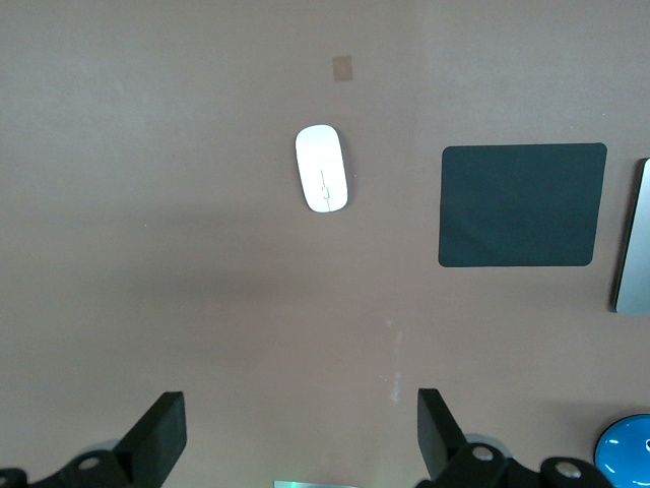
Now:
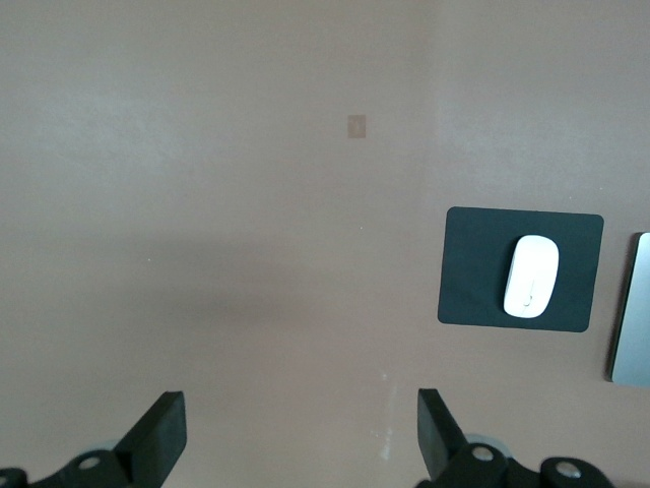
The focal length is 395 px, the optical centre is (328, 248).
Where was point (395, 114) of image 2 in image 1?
[382, 51]
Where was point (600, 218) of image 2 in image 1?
[603, 146]
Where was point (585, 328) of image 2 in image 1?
[589, 262]
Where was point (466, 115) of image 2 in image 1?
[458, 46]
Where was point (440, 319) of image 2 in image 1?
[441, 263]
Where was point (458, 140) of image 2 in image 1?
[450, 75]
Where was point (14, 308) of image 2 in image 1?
[20, 283]
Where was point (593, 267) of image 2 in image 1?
[596, 199]
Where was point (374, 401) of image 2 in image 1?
[380, 347]
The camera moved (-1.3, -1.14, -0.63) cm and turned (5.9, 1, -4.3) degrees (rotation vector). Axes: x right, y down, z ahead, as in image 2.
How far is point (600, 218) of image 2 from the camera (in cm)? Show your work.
In image 1: (603, 146)
Lens distortion: small
Without the rotation = (603, 146) rotated by (-5.9, -1, 4.3) degrees = (593, 209)
Disparity in y = 209 - 218 = -9 px, too small to triangulate
Depth by eye: about 51.4 cm
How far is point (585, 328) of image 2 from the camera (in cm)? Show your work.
In image 1: (589, 262)
Lens distortion: small
Without the rotation = (589, 262) rotated by (-5.9, -1, 4.3) degrees = (579, 322)
Disparity in x = 579 - 585 = -6 px, too small to triangulate
Depth by eye: about 53.7 cm
